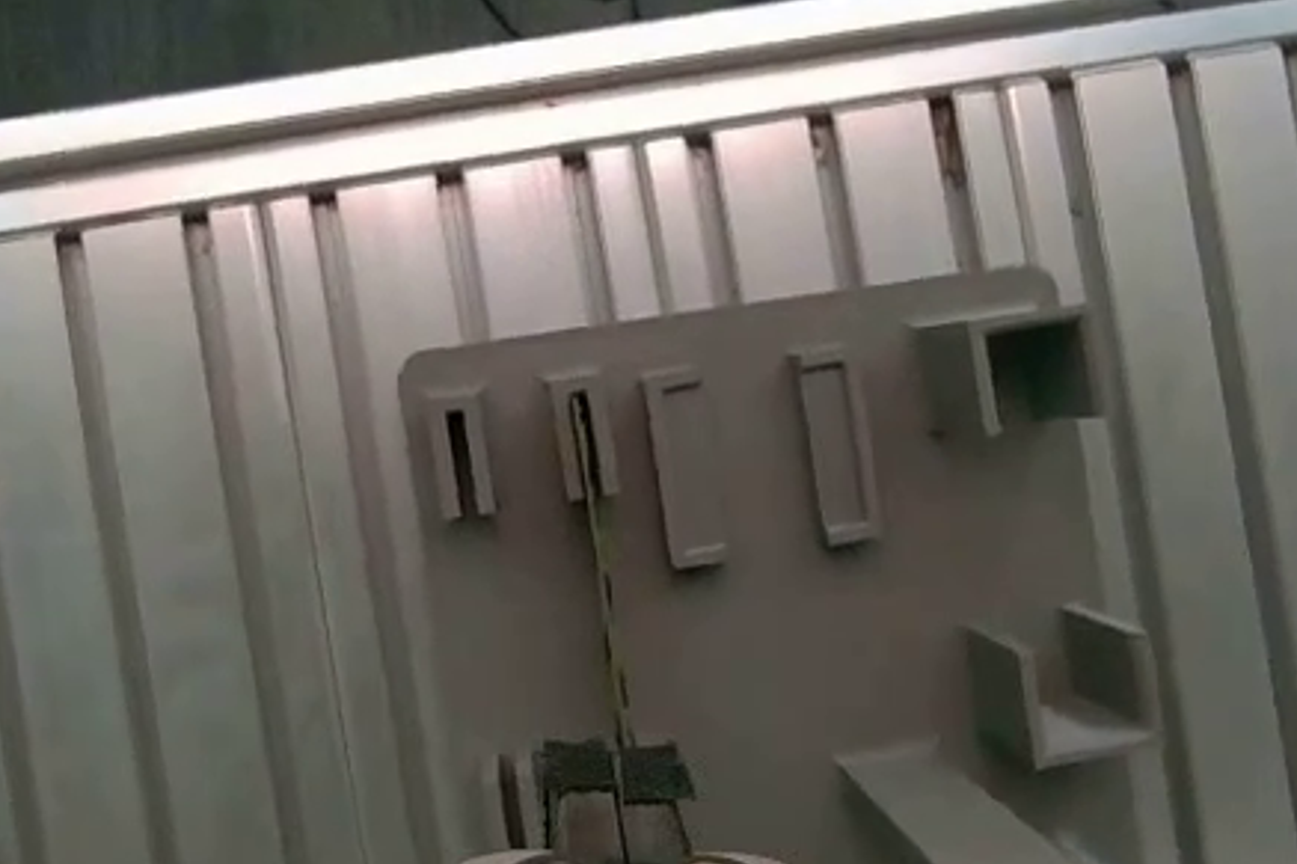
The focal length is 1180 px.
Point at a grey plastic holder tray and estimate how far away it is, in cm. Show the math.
Pixel: (841, 482)
Edge pixels: (445, 702), (1095, 609)
Apparent span = √((1095 − 445)² + (702 − 609)²) = 657 px
Physical span ≈ 20.0 cm
Distance from the camera = focal length × physical span / apparent span = 1180 × 20.0 / 657 = 35.9 cm
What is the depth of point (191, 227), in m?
0.372
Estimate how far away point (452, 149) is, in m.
0.370
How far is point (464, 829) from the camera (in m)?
0.361
